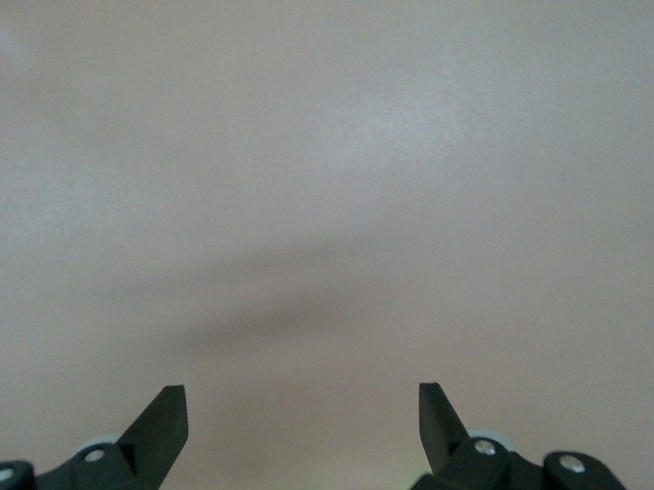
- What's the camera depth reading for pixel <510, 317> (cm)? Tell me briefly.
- Somewhere near 61.9 centimetres.
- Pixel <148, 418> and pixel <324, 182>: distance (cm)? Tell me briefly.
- Best guess: 50.3 centimetres.
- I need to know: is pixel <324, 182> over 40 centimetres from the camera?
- Yes.
